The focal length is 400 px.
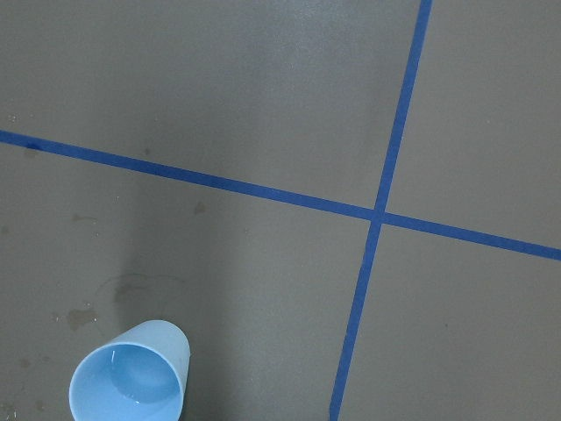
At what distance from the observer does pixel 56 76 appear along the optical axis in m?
0.340

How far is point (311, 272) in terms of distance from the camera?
0.358 meters

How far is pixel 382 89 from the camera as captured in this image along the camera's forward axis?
350 millimetres

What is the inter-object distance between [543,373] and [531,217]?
0.476ft

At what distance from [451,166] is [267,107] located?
6.68 inches

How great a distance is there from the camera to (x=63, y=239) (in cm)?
34.8

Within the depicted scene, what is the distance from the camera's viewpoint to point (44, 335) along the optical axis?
352 mm

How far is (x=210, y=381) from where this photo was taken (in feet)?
1.184

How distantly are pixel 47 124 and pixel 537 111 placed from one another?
425mm

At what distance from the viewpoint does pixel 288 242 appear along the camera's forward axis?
0.355 metres

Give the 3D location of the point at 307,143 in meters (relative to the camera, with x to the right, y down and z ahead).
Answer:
(0.023, -0.057, 0.351)

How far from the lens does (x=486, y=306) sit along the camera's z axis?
14.39 inches

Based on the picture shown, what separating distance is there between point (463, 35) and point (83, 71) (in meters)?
0.326

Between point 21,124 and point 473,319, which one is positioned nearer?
point 21,124

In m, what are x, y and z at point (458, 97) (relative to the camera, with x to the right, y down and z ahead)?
(0.156, -0.097, 0.353)

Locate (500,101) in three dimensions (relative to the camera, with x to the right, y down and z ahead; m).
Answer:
(0.193, -0.095, 0.355)

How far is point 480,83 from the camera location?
0.353 meters

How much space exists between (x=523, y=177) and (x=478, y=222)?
5.7 cm

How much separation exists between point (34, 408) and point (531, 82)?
0.525 meters
